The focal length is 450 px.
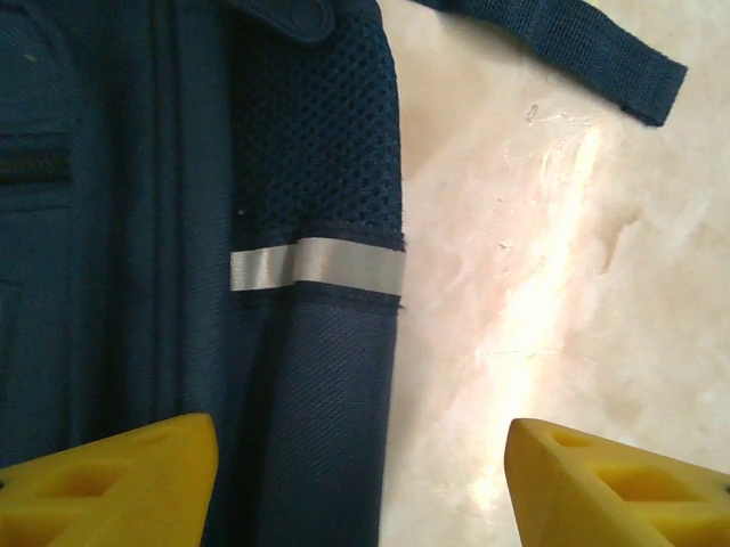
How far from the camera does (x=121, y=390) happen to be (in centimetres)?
10.0

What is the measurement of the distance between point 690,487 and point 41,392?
12.2 centimetres

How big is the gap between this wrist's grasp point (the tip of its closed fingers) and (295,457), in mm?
18

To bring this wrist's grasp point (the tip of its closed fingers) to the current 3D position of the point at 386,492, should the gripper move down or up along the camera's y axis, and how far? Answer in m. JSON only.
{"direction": "down", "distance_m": 0.039}

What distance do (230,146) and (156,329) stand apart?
49 mm

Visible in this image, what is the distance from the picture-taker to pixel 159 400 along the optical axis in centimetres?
9.9

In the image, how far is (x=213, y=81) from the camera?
111 millimetres

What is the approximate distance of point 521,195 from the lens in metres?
0.161

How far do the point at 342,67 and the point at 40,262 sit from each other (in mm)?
84

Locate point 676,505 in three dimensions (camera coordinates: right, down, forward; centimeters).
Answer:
(4.3, 3.1, 6.0)

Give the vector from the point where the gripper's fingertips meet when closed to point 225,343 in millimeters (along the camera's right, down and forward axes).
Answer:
(-33, -18, 14)

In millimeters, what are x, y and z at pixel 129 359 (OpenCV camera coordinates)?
(-51, 19, 100)

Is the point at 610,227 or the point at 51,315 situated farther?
the point at 610,227

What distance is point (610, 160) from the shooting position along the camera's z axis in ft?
0.535

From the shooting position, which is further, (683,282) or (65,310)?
(683,282)

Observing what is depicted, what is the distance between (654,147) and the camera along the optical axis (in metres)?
0.164

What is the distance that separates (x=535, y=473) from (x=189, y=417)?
0.216 feet

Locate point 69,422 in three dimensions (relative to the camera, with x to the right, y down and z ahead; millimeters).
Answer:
(-63, 32, 97)

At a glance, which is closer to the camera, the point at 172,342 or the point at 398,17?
the point at 172,342

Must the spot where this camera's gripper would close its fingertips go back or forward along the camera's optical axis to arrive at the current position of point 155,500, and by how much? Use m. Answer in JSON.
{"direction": "back", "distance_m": 0.025}

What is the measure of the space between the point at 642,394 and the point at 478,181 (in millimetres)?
96

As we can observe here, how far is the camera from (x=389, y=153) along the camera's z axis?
4.31 inches

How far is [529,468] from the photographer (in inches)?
3.26

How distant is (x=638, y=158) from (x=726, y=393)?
0.090 m

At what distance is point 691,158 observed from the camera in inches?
6.48
